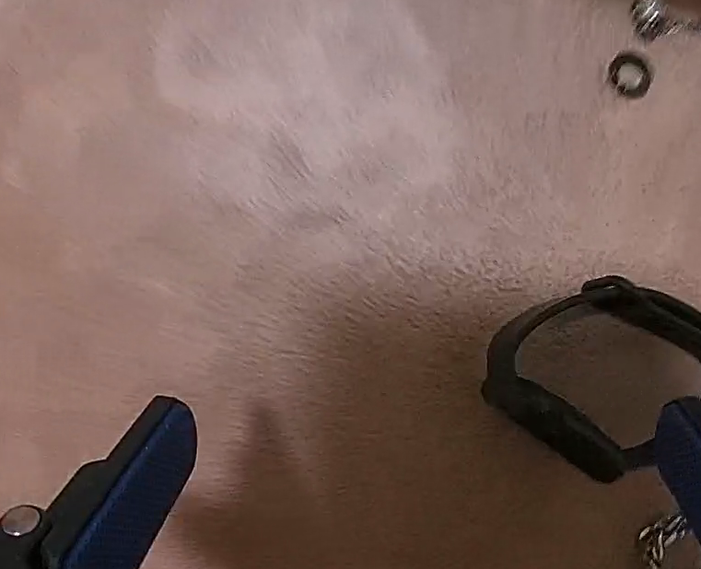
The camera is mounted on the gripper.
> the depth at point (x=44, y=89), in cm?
Maybe 15.4 cm.
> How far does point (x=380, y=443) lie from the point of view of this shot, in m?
Roughly 0.150 m.
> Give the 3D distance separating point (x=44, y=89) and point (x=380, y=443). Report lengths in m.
roughly 0.149 m
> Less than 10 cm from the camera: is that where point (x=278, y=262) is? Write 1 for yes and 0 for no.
0
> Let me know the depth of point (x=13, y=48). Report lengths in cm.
15.5 cm, roughly.
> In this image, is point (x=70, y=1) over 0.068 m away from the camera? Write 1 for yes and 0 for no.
1
